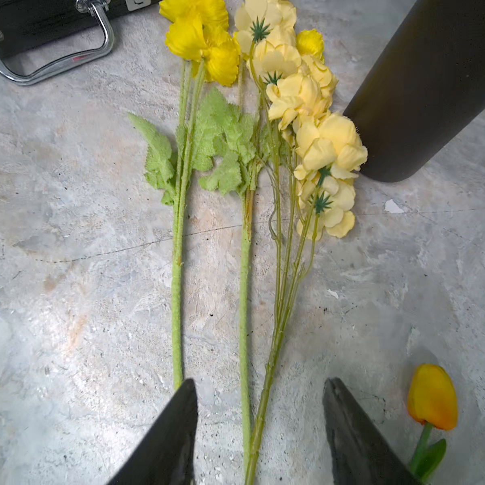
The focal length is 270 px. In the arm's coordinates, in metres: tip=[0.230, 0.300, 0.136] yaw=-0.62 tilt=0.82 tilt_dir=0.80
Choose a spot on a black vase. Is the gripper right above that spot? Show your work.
Black vase: pixel (450, 83)
Going straight down, the gripper lands at: (230, 365)
Gap right in the picture ≈ 0.140 m
Gap up in the picture ≈ 0.180 m
Picture right, in the arm's axes = (cos(yaw), sin(yaw)) = (cos(-0.62), sin(-0.62)) = (0.814, -0.581)
Picture up, in the arm's axes = (-sin(yaw), cos(yaw)) = (0.581, 0.814)
Move = gap right * picture right + gap up * picture up = 0.140 * (0.814, -0.581) + 0.180 * (0.581, 0.814) = (0.219, 0.065) m
Goal = tip + move = (0.230, 0.300) + (0.219, 0.065) = (0.449, 0.365) m
Length of the move = sqrt(0.219^2 + 0.065^2) = 0.228 m
Lined up (within 0.02 m)? 0.228 >= 0.02, so no
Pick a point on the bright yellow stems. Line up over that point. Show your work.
Bright yellow stems: pixel (205, 45)
Going straight down, the gripper lands at: (230, 365)
Gap right in the picture ≈ -0.039 m
Gap up in the picture ≈ 0.275 m
Picture right, in the arm's axes = (cos(yaw), sin(yaw)) = (cos(-0.62), sin(-0.62)) = (0.814, -0.581)
Picture up, in the arm's axes = (-sin(yaw), cos(yaw)) = (0.581, 0.814)
Move = gap right * picture right + gap up * picture up = -0.039 * (0.814, -0.581) + 0.275 * (0.581, 0.814) = (0.128, 0.247) m
Goal = tip + move = (0.230, 0.300) + (0.128, 0.247) = (0.358, 0.547) m
Length of the move = sqrt(0.128^2 + 0.247^2) = 0.278 m
Lined up before the move (within 0.02 m)? 0.278 >= 0.02, so no
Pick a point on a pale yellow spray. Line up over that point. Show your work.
Pale yellow spray: pixel (318, 142)
Going straight down, the gripper lands at: (230, 365)
Gap right in the picture ≈ 0.061 m
Gap up in the picture ≈ 0.163 m
Picture right, in the arm's axes = (cos(yaw), sin(yaw)) = (cos(-0.62), sin(-0.62)) = (0.814, -0.581)
Picture up, in the arm's axes = (-sin(yaw), cos(yaw)) = (0.581, 0.814)
Move = gap right * picture right + gap up * picture up = 0.061 * (0.814, -0.581) + 0.163 * (0.581, 0.814) = (0.144, 0.097) m
Goal = tip + move = (0.230, 0.300) + (0.144, 0.097) = (0.374, 0.397) m
Length of the move = sqrt(0.144^2 + 0.097^2) = 0.174 m
Lined up before the move (within 0.02 m)? 0.174 >= 0.02, so no
